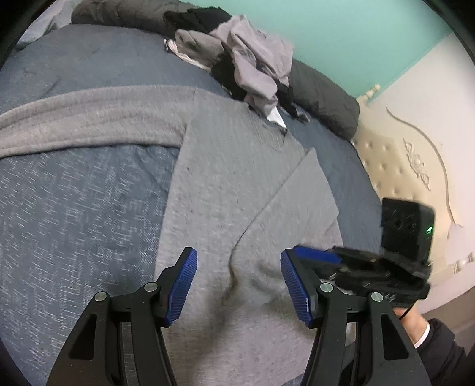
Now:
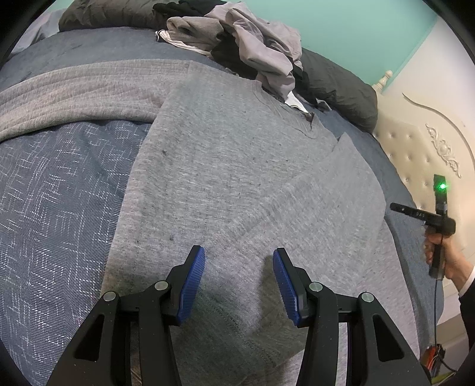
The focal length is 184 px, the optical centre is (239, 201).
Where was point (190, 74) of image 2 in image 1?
[196, 103]
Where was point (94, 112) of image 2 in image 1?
[142, 140]
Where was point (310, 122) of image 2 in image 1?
[284, 136]
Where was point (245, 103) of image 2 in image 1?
[234, 127]
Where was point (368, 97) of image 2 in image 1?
[350, 110]
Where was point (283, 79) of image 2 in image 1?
[267, 101]
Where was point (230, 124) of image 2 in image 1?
[222, 148]
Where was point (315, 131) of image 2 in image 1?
[285, 145]
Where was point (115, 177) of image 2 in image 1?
[162, 183]
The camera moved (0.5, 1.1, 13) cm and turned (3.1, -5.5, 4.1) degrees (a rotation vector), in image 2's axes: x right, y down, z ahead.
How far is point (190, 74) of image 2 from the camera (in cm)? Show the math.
In image 1: (196, 103)
Lens distortion: too large to triangulate
Depth ≈ 22.2 cm
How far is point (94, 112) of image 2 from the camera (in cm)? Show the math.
In image 1: (142, 140)
Lens distortion: too large to triangulate
Depth ≈ 10.7 cm
